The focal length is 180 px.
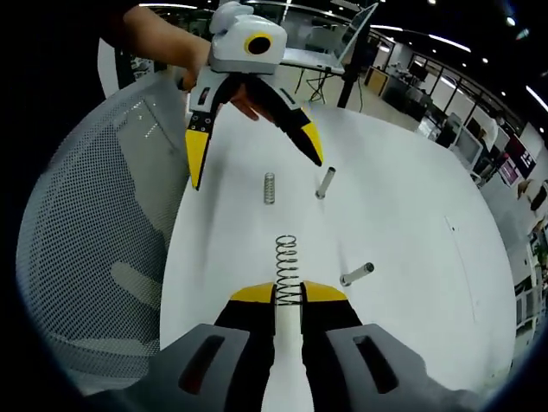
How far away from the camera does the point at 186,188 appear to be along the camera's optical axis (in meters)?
0.265

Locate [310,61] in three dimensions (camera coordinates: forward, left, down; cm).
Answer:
(38.2, -9.6, -39.7)

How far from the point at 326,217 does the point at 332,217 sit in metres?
0.010

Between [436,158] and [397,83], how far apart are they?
4.708m

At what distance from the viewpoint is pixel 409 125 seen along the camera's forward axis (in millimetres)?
2983

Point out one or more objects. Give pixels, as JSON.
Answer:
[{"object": "spring", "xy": [285, 254]}]

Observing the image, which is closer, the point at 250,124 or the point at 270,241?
the point at 270,241

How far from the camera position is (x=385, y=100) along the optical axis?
11.938 ft

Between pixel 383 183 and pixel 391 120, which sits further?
pixel 391 120

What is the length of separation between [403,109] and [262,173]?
17.390 feet

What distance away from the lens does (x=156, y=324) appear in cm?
16.9

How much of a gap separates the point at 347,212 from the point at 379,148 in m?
0.284

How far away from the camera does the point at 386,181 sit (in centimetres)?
34.5

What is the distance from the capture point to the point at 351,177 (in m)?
0.332

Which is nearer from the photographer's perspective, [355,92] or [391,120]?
[391,120]

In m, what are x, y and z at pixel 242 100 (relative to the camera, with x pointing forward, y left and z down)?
(0.212, 0.043, -0.139)

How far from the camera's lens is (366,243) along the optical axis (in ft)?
0.808

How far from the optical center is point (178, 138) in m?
0.280
